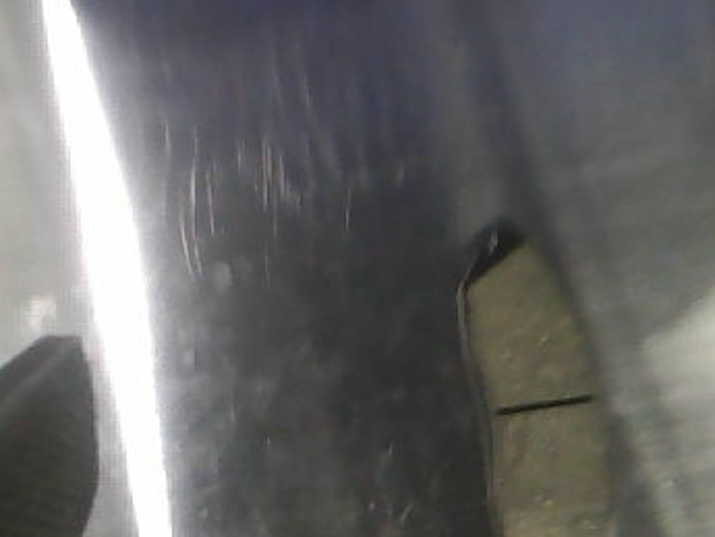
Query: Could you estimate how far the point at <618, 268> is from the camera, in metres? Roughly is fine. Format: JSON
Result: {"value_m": 0.34}
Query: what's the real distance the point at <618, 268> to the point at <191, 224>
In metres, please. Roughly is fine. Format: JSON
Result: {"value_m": 0.14}
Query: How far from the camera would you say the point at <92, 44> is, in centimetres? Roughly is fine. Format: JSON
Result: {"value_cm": 36}
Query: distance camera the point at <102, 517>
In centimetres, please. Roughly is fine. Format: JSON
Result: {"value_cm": 32}
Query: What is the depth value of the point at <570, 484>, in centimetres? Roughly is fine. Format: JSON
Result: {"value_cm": 31}
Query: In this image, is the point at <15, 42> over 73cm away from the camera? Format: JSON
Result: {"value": false}
